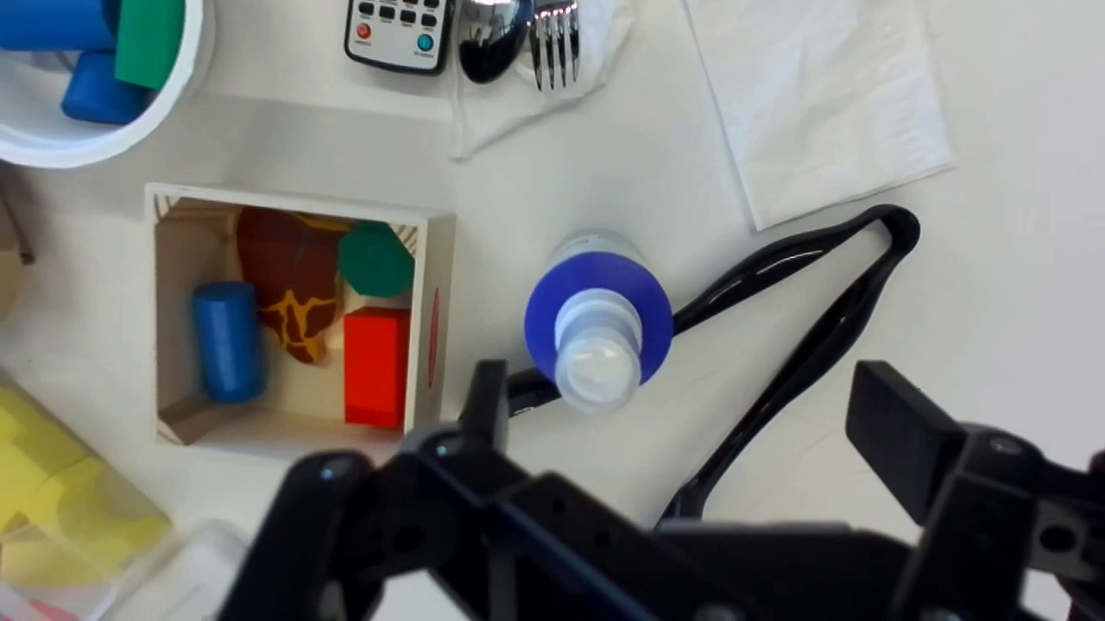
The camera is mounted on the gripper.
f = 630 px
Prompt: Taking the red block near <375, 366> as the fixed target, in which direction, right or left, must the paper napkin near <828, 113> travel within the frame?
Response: Left.

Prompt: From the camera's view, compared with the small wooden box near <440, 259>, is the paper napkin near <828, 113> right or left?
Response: Right.

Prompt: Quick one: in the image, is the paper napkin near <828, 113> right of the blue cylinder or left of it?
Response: Right.

